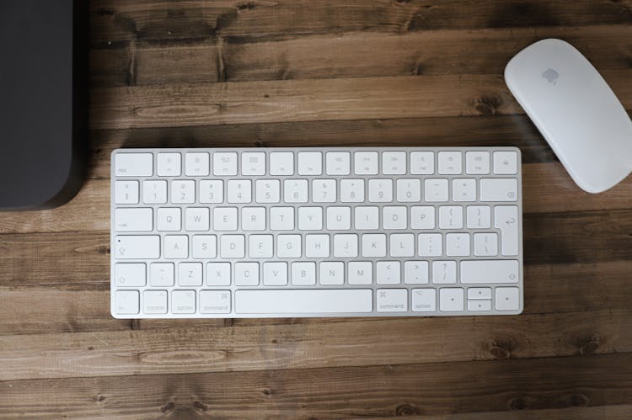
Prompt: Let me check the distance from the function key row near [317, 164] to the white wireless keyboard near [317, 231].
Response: 4.6 cm

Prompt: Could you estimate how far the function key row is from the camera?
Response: 47.9 cm

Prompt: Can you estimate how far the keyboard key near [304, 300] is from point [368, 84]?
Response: 16.1 cm

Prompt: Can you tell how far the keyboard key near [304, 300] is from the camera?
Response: 47.6 cm

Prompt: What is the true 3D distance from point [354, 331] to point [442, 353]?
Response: 6.4 cm

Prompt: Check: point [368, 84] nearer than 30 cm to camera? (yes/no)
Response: No

